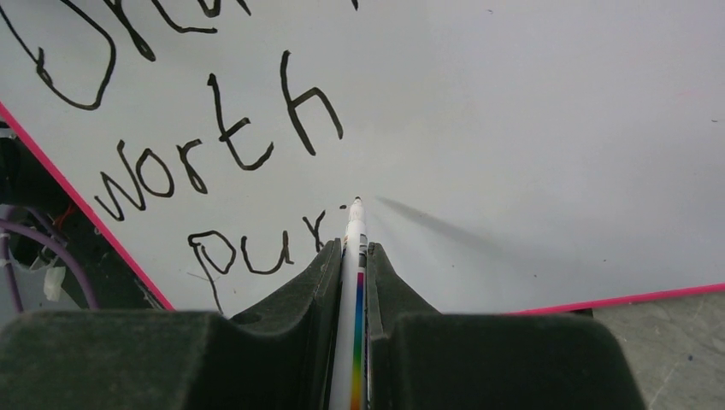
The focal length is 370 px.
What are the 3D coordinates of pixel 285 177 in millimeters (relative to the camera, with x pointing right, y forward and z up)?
(-48, 210, 15)

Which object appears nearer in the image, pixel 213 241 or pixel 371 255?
pixel 371 255

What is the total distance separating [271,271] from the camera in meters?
0.251

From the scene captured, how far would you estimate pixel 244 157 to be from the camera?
0.670ft

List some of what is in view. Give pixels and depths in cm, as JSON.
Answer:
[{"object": "marker", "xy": [353, 222], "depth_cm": 16.2}]

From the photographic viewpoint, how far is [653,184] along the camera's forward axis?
19.8cm

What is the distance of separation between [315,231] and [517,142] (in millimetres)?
127

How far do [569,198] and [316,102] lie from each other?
0.148 metres

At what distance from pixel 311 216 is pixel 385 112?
78 millimetres

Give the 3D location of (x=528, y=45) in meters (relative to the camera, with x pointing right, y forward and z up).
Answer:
(0.071, 0.163, 0.070)

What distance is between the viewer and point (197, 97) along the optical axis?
0.613 feet

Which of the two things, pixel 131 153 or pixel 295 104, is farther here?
pixel 131 153

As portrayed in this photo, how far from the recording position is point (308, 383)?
0.069 metres

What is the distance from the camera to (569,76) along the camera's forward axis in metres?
0.169

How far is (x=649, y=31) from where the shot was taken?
0.511 ft

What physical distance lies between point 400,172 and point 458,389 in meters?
0.176

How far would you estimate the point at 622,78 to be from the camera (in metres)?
0.168

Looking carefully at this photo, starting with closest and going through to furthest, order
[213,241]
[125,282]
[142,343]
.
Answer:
[142,343] → [213,241] → [125,282]
